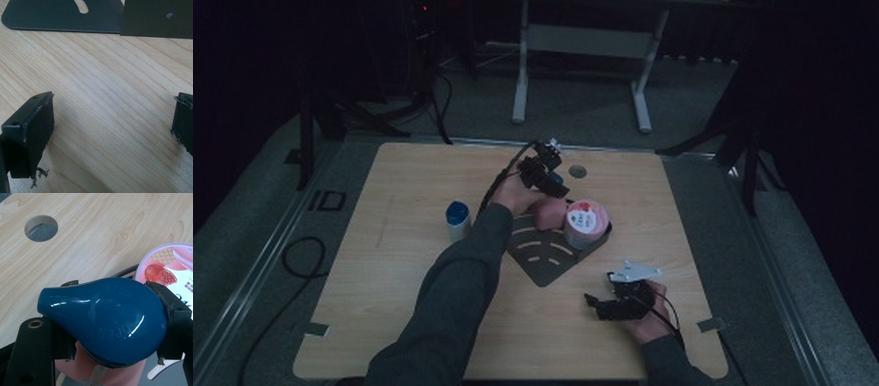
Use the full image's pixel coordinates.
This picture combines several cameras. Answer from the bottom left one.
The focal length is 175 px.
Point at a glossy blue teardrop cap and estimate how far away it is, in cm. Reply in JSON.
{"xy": [106, 317], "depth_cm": 7.4}
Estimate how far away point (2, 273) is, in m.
0.235
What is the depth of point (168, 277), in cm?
16.0
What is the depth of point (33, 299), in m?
0.223
